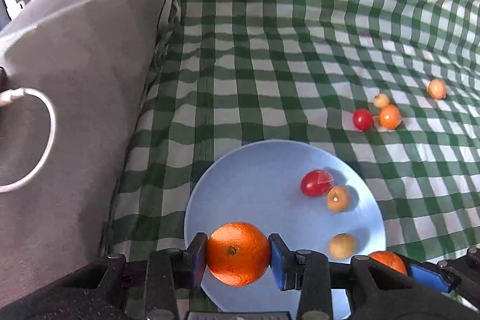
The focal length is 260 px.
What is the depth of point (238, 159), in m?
0.26
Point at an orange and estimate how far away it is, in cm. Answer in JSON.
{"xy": [238, 251], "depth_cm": 12.8}
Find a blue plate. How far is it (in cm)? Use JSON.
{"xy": [253, 184], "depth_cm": 26.3}
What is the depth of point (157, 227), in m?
0.23
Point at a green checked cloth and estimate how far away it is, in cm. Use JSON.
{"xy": [293, 32], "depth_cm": 43.4}
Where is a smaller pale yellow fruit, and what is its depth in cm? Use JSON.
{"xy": [342, 245], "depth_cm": 22.1}
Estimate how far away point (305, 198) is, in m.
0.26
